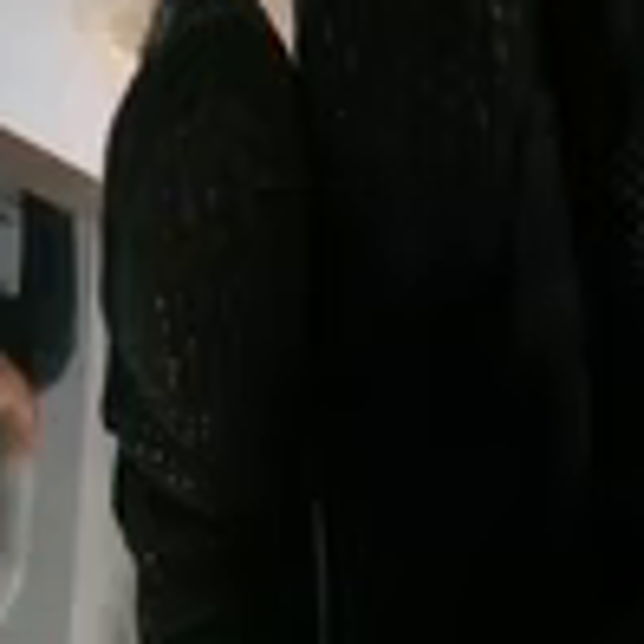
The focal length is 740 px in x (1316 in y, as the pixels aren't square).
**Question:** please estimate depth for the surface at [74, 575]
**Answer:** ~2.68 m

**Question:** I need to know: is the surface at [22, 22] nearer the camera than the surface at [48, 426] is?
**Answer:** yes

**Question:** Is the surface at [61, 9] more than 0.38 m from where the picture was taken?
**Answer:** no

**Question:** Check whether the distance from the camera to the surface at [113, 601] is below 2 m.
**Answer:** no

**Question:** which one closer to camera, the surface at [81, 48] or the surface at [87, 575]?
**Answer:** the surface at [81, 48]

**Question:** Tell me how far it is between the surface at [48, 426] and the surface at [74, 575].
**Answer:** ~0.30 m

